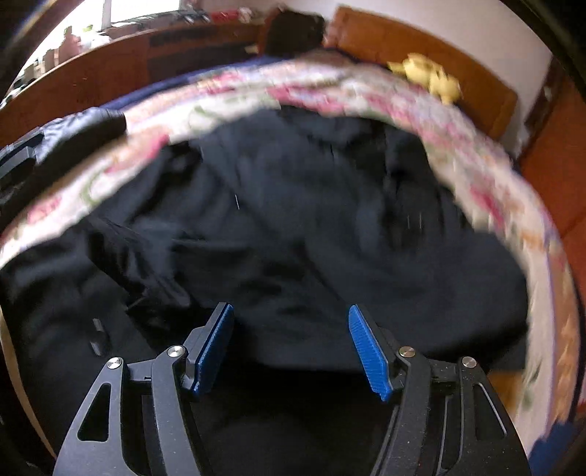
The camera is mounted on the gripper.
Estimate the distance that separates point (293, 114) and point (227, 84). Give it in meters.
0.337 m
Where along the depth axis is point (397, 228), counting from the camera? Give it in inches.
10.1 in
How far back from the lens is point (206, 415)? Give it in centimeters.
11.1 cm
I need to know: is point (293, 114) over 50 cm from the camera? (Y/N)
N
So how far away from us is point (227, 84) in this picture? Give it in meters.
0.532 m
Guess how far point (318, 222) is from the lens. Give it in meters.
0.242 m
